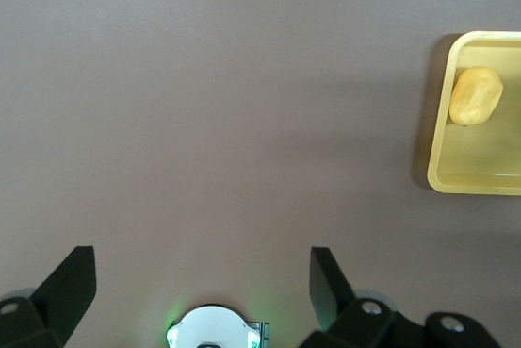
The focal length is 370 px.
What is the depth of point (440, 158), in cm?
59.8
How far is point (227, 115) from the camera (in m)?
0.59
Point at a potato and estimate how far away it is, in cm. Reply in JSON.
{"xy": [475, 95], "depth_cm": 52.7}
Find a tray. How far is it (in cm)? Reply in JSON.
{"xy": [468, 175], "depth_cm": 60.2}
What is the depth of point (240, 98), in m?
0.59
